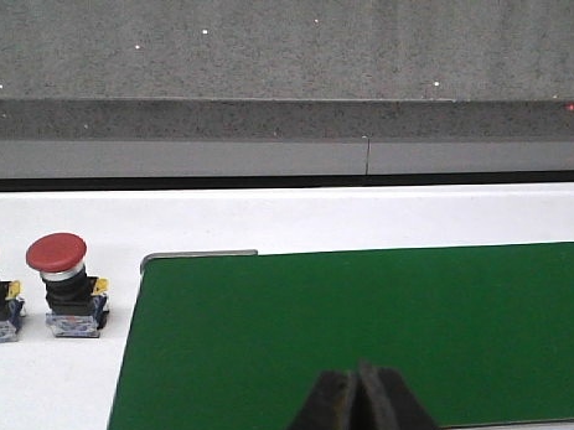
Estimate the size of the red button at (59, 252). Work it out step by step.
Physical span ≈ 3.7 cm
Opposite edges: (26, 252), (84, 252)
Span in the image = 84 − 26 = 58 px
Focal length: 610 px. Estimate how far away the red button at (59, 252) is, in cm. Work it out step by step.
Depth = focal length × physical span ÷ span in the image = 610 × 3.7 ÷ 58 = 38.9 cm
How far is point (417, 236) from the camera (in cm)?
56.1
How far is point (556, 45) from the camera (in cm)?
65.7
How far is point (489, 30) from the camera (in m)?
0.684
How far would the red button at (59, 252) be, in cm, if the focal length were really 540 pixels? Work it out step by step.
Depth = focal length × physical span ÷ span in the image = 540 × 3.7 ÷ 58 = 34.4 cm
